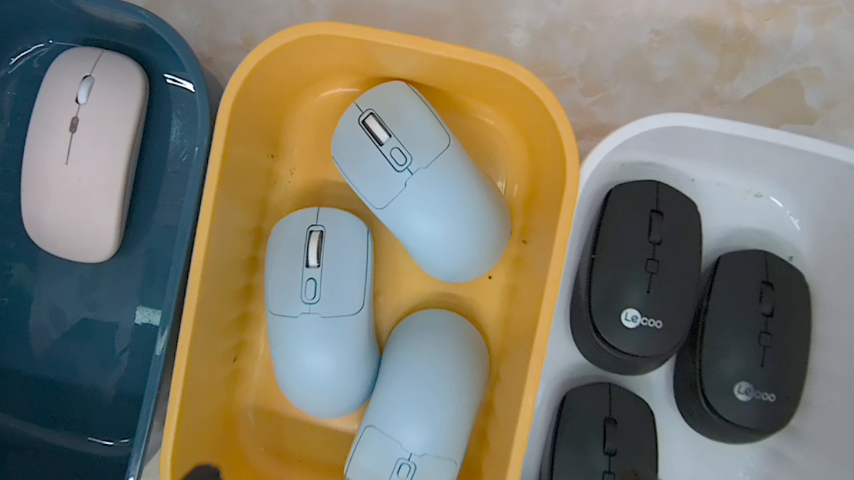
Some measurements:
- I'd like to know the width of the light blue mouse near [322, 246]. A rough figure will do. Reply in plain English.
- Somewhere near 6 centimetres.
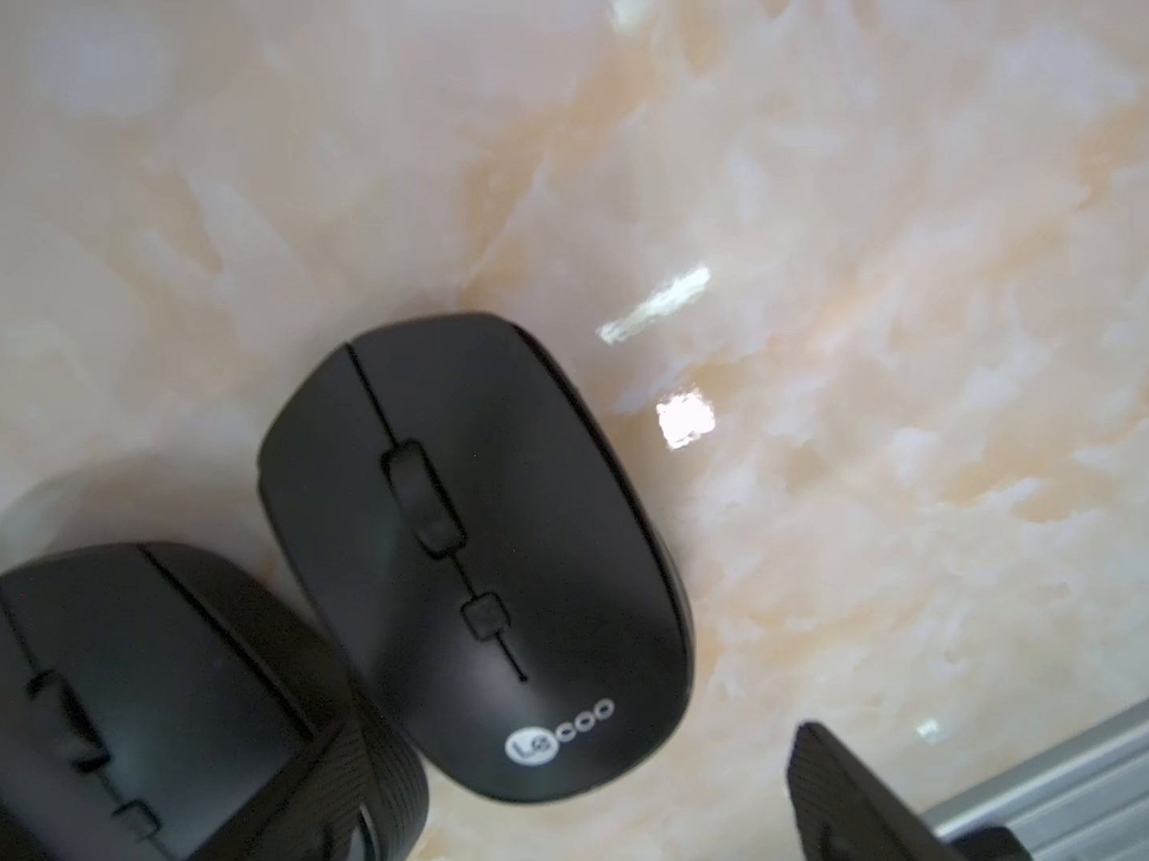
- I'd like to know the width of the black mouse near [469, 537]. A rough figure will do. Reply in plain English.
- Somewhere near 5 centimetres.
